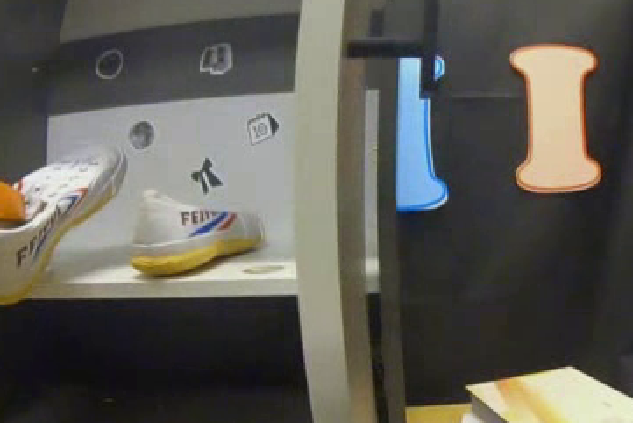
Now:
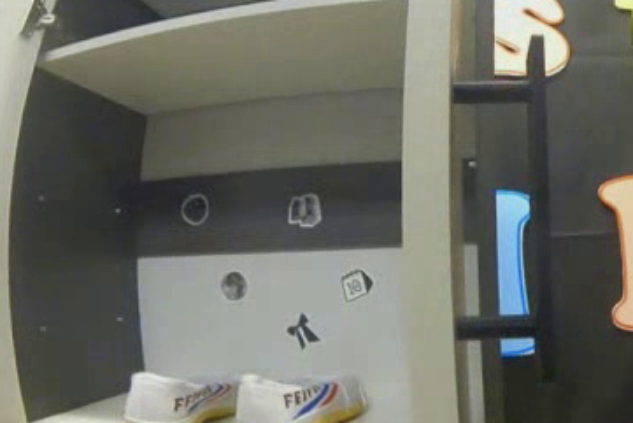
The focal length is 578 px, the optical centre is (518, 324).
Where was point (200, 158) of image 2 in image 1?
[118, 18]
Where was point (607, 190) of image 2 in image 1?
[519, 57]
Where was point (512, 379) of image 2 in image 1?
[409, 232]
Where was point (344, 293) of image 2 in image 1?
[250, 137]
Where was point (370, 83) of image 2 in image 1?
out of view
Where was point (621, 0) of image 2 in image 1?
out of view
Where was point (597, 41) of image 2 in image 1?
out of view
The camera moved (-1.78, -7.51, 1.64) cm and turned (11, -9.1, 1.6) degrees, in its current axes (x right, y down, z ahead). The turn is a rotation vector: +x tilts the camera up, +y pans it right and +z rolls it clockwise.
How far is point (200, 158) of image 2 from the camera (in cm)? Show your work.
In image 1: (118, 18)
Lens distortion: too large to triangulate
Depth by eye ≈ 63.4 cm
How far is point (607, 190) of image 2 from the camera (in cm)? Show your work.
In image 1: (519, 57)
Lens distortion: too large to triangulate
Depth by eye ≈ 96.8 cm
